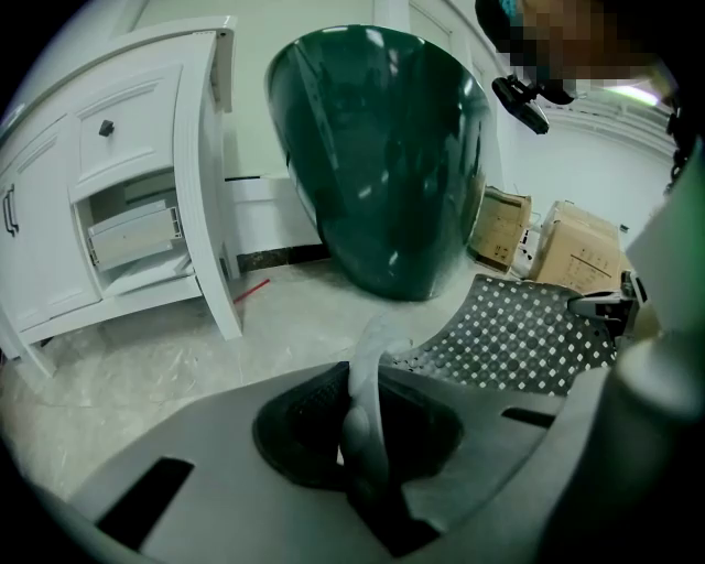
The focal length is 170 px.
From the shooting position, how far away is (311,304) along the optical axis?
55.7 centimetres

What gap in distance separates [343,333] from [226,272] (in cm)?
65.2

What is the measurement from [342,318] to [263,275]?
0.479 metres

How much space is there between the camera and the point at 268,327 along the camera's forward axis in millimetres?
445

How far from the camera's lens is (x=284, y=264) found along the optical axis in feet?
2.759

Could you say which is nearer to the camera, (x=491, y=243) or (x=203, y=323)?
(x=203, y=323)

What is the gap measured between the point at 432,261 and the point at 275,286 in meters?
0.588

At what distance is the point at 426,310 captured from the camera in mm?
542

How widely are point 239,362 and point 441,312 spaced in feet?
2.022

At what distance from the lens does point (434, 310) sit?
1.785ft

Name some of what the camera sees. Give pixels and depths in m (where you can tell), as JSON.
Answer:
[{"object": "white cabinet", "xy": [121, 198]}, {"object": "red pen", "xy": [252, 290], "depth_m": 0.623}, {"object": "dark green bathtub", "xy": [379, 154]}]

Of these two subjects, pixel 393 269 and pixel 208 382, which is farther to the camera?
pixel 393 269

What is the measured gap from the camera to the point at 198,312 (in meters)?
0.472

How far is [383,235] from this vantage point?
0.422 metres

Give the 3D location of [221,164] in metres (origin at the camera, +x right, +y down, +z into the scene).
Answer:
(-0.518, -0.473, 0.483)

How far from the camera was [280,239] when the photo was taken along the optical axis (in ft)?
2.558

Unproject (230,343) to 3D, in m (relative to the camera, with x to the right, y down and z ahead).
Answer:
(-0.327, 0.164, 0.379)

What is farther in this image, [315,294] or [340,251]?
[315,294]
